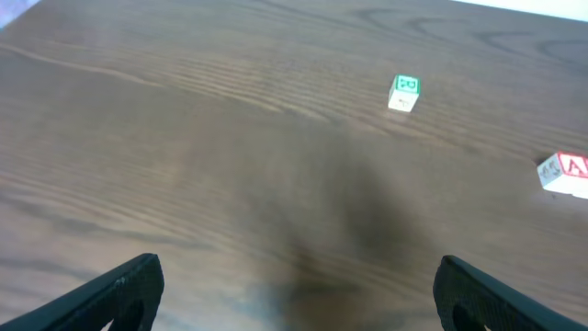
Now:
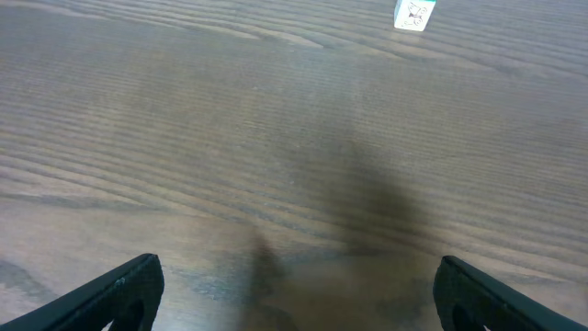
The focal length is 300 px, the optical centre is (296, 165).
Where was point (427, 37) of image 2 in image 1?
[413, 117]
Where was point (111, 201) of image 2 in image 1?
[174, 239]
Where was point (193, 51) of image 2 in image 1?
[231, 119]
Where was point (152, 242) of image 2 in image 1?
[202, 271]
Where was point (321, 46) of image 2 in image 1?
[329, 121]
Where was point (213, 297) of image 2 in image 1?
[244, 313]
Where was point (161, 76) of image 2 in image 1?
[207, 140]
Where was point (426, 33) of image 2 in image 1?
[412, 114]
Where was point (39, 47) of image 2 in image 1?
[117, 109]
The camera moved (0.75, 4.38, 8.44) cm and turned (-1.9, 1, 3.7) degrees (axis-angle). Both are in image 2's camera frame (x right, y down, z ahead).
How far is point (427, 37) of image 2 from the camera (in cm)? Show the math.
Same point in image 1: (413, 117)
Lens distortion: small
With the camera's turn undone = (413, 117) rotated by (1.9, -1, -3.7) degrees = (404, 100)
Shift in y = 100 - 37 = 63 px
Pixels from centre = 100 - 165 = -65 px
Depth = (focal length * move down - pixels from centre * move ahead) / shift = (300 * 4.38 - (-65) * 8.44) / 63 = (1314 - (-548.6)) / 63 = 1862.6 / 63 = 29.6 cm
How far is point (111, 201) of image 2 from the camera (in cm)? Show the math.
Same point in image 1: (174, 239)
Lens distortion: small
With the camera's turn undone = (174, 239) rotated by (1.9, -1, -3.7) degrees = (174, 237)
Shift in x = 174 - 111 = 63 px
Pixels from centre = 174 - 296 = -122 px
Depth = (focal length * move right - pixels from centre * move ahead) / shift = (300 * 0.75 - (-122) * 8.44) / 63 = (225 - (-1029.68)) / 63 = 1254.68 / 63 = 19.9 cm
